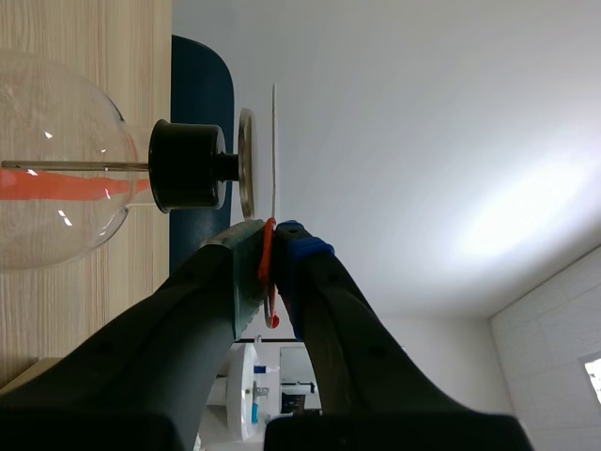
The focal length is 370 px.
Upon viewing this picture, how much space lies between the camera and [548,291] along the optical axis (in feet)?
6.938

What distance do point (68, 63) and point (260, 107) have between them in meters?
0.859

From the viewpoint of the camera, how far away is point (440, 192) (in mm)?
1467

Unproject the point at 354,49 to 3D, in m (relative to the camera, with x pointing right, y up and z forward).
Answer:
(0.128, 0.461, 0.968)

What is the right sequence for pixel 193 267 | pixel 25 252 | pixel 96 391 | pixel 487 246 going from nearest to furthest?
pixel 96 391 → pixel 193 267 → pixel 25 252 → pixel 487 246

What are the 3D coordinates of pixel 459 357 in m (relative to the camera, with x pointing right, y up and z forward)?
(1.063, -0.930, 2.525)

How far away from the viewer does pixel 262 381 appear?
2.456m

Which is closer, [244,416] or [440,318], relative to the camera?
[244,416]

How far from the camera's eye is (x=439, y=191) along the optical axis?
4.814 ft

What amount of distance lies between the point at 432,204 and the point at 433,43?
0.724m

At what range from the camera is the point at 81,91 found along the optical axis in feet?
0.455

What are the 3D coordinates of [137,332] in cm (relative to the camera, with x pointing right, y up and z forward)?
(-3.1, -2.0, 6.8)

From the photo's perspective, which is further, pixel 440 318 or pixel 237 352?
pixel 440 318

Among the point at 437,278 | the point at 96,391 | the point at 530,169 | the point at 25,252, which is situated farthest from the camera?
the point at 437,278

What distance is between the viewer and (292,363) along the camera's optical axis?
281.8cm

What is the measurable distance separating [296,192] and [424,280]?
3.569ft

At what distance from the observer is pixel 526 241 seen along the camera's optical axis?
178.7 cm

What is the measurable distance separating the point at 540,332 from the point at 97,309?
249.0cm

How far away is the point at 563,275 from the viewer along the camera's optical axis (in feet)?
6.607

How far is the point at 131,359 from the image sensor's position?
6.1 cm

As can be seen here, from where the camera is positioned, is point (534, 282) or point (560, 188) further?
point (534, 282)

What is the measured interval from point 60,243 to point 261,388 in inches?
99.30

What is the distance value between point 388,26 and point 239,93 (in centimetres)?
44.5
